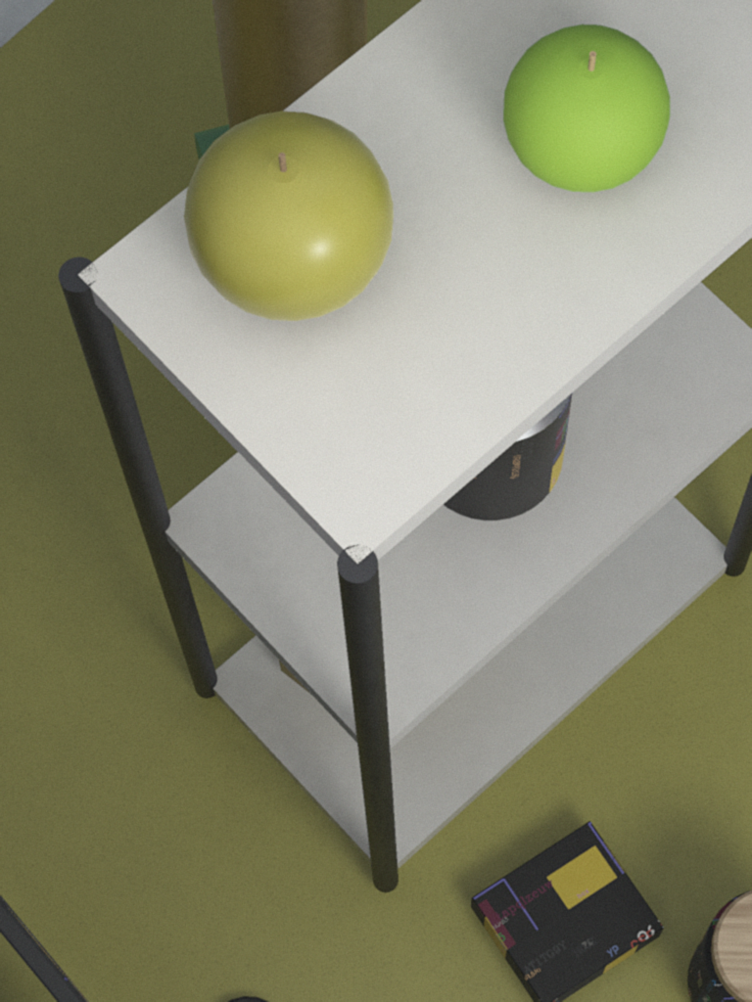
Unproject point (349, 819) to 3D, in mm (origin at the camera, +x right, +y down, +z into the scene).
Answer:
(-16, 190, 1414)

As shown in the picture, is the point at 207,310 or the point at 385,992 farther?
the point at 385,992

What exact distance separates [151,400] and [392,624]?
416 mm

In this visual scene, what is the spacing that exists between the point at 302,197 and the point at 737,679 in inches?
26.93

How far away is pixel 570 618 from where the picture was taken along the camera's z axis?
1456mm

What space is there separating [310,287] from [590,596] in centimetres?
62.7

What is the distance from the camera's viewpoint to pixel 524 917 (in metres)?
1.376

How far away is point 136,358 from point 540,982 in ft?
1.581

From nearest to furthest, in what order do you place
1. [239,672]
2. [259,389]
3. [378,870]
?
[259,389] < [378,870] < [239,672]

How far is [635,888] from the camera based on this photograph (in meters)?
1.381

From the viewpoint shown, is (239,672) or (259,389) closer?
(259,389)

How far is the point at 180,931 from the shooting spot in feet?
4.619

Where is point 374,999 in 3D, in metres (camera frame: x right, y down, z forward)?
(-0.001, 0.293, 1.391)

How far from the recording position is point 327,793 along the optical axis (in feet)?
4.660

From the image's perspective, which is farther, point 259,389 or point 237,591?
point 237,591

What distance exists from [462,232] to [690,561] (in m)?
0.578

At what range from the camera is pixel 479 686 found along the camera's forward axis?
56.77 inches

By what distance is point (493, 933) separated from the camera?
1382 millimetres

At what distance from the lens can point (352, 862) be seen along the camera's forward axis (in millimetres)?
1420

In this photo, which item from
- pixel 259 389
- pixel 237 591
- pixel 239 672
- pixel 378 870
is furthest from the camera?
pixel 239 672

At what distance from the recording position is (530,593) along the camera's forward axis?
3.838 feet

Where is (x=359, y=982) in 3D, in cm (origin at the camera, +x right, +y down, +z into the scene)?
(-1.0, 28.4, 139.5)

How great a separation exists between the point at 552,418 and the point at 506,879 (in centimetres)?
39.4
